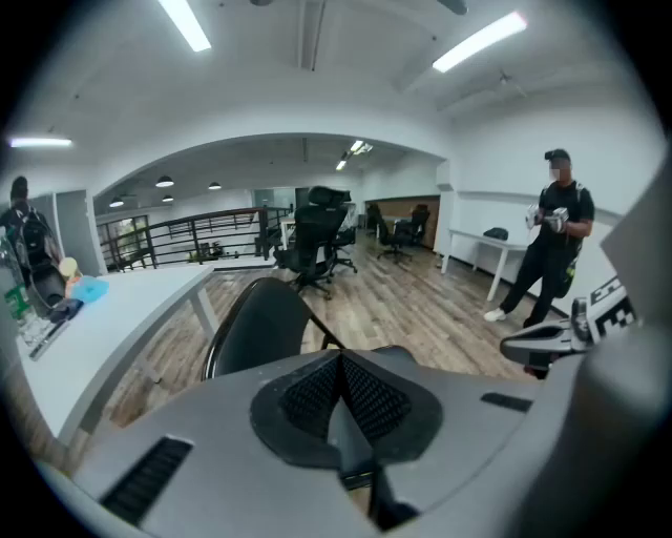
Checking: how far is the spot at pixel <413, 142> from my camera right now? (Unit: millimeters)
Around 2341 mm.

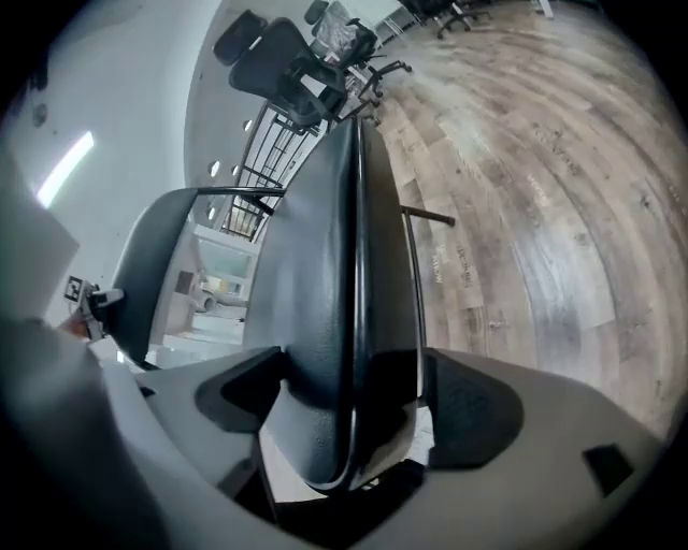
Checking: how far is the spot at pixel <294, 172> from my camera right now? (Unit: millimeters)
Around 2660 mm.

